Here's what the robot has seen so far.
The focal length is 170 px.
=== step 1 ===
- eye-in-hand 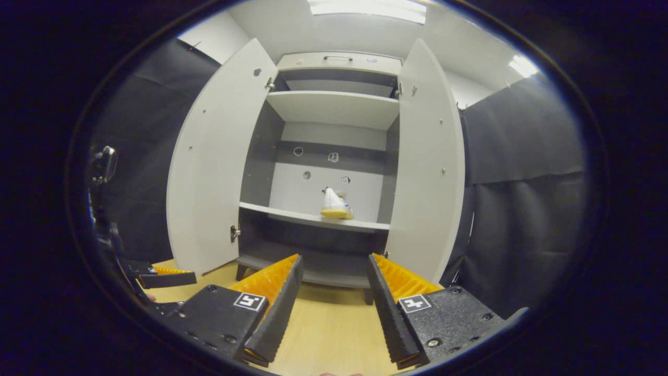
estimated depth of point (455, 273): 90 cm.
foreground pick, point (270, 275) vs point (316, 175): Point (270, 275).
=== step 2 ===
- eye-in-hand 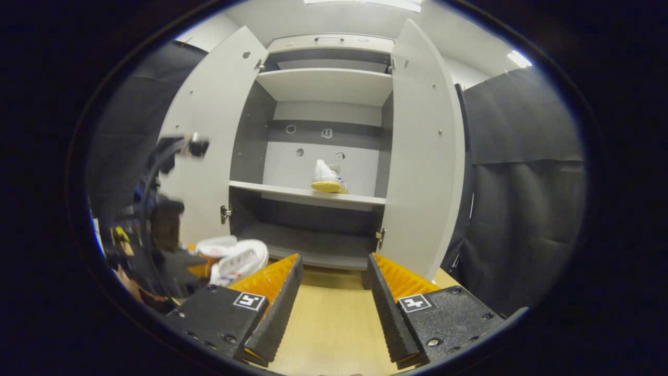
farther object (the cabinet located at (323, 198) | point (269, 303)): The cabinet located at (323, 198).
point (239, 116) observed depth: 42 cm.
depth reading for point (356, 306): 35 cm.
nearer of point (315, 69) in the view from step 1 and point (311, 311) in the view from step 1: Point (311, 311) in the view from step 1.
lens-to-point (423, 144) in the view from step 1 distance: 30 cm.
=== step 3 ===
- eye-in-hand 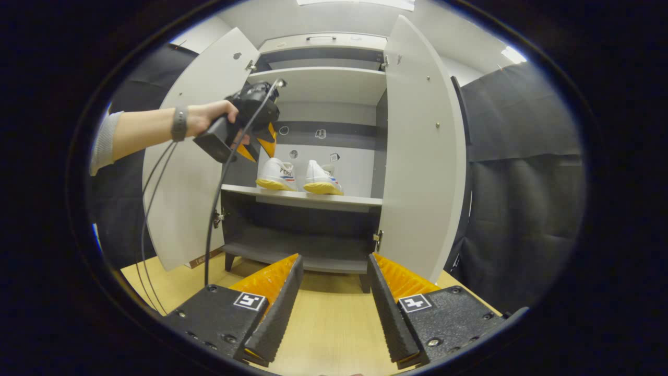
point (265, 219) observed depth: 67 cm.
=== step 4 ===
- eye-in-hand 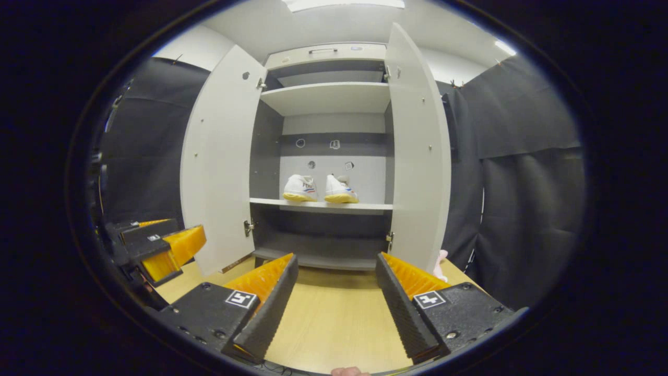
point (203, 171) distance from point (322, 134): 57 cm.
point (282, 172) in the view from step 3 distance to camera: 39 cm.
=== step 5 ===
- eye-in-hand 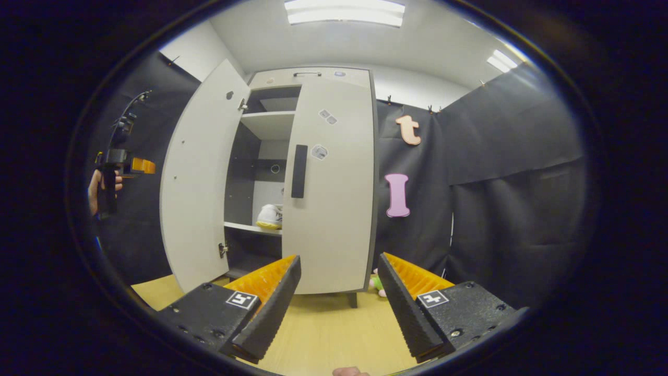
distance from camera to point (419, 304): 6 cm.
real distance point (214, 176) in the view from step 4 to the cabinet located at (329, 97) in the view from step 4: 53 cm.
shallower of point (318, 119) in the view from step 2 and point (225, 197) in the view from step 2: Point (225, 197) in the view from step 2.
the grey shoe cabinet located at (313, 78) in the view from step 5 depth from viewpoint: 49 cm.
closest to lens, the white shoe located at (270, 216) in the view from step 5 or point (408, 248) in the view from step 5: The white shoe located at (270, 216) in the view from step 5.
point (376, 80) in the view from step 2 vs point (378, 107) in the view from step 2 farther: Point (378, 107) in the view from step 2.
